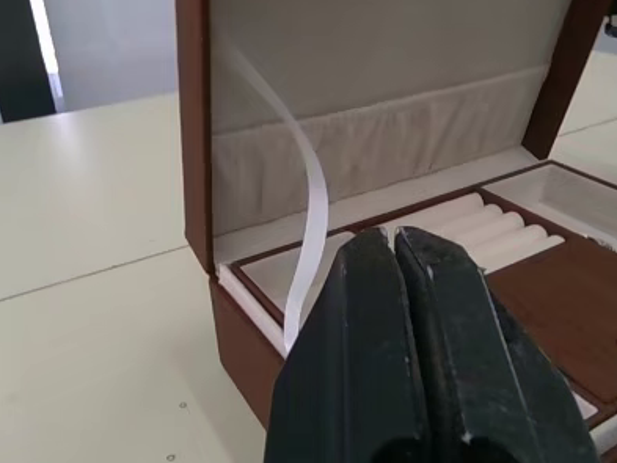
Q1. Which sits closer to the camera, the spot at pixel column 18, row 401 or the spot at pixel column 592, row 377, in this frame?
A1. The spot at pixel column 592, row 377.

Q2. How far would I have to move to get from the spot at pixel column 18, row 401 to the spot at pixel column 554, row 22 in a straight line? Don't use digits.
A2. Thirty-three centimetres.

Q3. How much distance separates the camera from the spot at pixel column 189, row 424? Don't use digits.
A3. Twenty-seven centimetres.

Q4. What's the 3D distance the spot at pixel column 104, row 280 to the spot at pixel column 591, row 38? Don't use digits.
A4. Thirty-one centimetres.

Q5. Work out how far the spot at pixel column 554, row 22 is from the camera's viewpoint. Don't use digits.
A5. Thirty-three centimetres.

Q6. Need to know the nearer one: the spot at pixel column 104, row 280 or the spot at pixel column 591, row 38.
A6. The spot at pixel column 591, row 38.

Q7. the depth at the spot at pixel column 489, row 311? Don't use digits.
A7. Seven centimetres.

